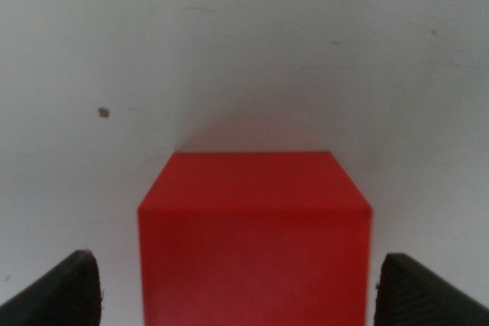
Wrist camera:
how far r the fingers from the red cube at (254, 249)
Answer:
Roughly 0.024 meters.
